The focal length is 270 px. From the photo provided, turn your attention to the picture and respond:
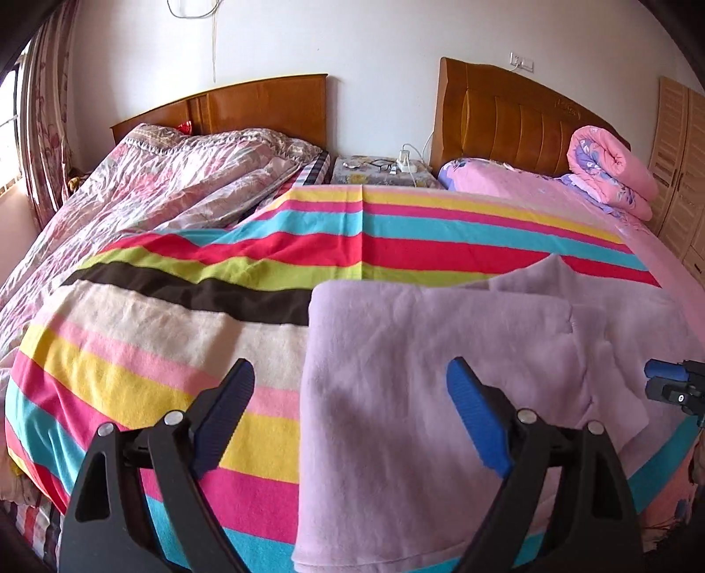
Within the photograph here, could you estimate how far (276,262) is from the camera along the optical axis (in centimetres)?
29.6

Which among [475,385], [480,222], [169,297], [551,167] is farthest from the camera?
[551,167]

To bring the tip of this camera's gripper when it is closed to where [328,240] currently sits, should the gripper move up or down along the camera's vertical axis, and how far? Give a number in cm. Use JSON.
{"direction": "up", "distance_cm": 9.7}

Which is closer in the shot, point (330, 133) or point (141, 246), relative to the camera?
point (141, 246)

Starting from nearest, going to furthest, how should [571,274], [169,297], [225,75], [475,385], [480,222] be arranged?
[475,385], [169,297], [571,274], [480,222], [225,75]

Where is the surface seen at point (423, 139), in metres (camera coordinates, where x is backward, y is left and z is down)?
(-1.378, -0.419, -0.876)

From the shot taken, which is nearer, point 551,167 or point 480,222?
point 480,222

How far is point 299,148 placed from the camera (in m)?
1.22

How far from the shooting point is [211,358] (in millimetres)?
198

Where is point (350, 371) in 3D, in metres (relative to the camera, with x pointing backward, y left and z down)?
(-0.167, 0.001, 0.051)

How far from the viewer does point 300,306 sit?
24.5 centimetres

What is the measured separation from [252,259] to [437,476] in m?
0.28

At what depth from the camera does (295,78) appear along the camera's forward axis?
3.581ft

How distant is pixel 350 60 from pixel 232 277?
1455mm

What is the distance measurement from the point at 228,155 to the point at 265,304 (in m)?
1.08

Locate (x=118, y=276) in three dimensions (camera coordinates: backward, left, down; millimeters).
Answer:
(-240, 285, -17)

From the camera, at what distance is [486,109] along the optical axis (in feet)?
3.59

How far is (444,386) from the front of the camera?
0.16m

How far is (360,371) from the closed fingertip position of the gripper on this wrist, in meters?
0.04

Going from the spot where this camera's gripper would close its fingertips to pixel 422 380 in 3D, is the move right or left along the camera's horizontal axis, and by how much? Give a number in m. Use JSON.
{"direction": "right", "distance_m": 0.046}

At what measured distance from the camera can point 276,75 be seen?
1.10 metres

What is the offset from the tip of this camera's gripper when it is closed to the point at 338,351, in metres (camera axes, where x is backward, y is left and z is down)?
(-0.046, 0.009, 0.006)

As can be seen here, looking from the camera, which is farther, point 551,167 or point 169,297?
point 551,167

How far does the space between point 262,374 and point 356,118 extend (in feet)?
4.96

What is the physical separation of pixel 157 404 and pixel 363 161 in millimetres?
1416

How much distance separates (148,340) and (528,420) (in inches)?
10.64

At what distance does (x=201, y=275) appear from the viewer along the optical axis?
275mm
